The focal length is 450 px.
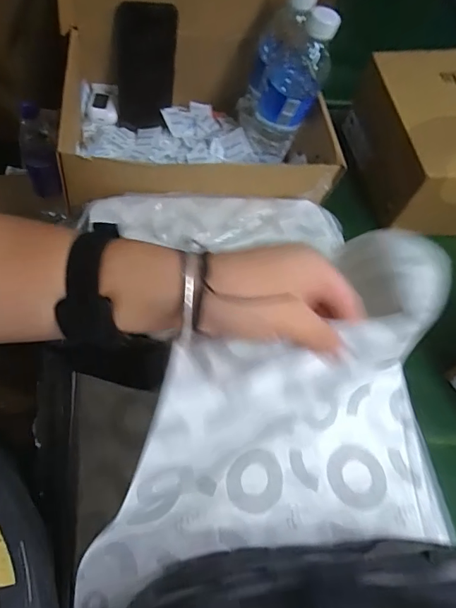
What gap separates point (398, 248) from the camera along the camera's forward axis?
1.246 ft

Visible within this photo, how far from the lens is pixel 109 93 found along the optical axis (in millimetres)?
603

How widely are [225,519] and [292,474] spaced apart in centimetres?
6.5

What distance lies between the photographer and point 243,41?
23.14 inches

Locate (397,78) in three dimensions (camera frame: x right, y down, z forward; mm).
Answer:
(208, -296, 599)

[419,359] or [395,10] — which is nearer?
[419,359]

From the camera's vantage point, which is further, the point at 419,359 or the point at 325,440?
the point at 419,359

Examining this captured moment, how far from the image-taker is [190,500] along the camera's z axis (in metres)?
0.345

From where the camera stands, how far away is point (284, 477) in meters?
0.380

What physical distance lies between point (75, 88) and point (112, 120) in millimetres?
73

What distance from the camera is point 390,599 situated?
289 mm

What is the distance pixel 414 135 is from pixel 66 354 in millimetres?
492

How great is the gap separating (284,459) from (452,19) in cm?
124.7

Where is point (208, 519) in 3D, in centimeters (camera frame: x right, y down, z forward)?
(-2.1, 16.1, 35.3)

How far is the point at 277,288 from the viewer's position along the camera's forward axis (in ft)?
0.835

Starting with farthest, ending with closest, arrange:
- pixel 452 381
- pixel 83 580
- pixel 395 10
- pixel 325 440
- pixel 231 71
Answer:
pixel 395 10 → pixel 231 71 → pixel 452 381 → pixel 325 440 → pixel 83 580

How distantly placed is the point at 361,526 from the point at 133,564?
0.178m

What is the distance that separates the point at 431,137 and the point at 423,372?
0.282 m

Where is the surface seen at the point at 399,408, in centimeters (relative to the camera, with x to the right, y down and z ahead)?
(14.1, 8.7, 42.5)

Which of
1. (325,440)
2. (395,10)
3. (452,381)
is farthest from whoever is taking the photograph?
(395,10)

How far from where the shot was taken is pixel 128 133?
1.970 feet

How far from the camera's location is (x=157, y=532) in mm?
335
